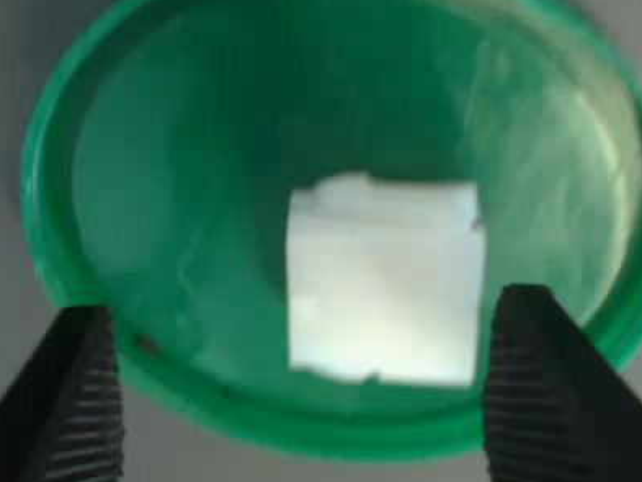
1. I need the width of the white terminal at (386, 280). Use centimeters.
2.8
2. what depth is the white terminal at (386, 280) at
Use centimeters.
14.3
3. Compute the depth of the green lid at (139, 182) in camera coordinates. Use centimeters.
14.4
